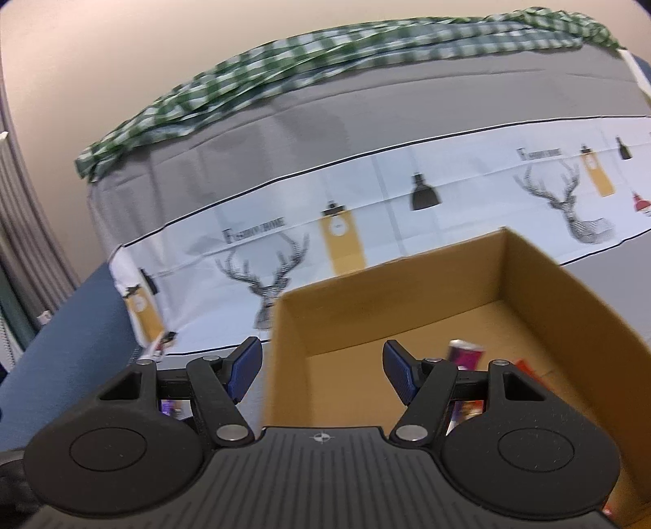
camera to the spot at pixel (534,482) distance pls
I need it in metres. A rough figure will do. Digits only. 0.04
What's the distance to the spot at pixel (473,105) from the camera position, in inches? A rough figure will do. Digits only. 20
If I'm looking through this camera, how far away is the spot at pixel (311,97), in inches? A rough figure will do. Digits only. 20
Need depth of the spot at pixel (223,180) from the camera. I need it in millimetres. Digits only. 525
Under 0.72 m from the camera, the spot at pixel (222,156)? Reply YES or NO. YES
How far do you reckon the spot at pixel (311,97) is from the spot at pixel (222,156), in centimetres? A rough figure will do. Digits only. 20
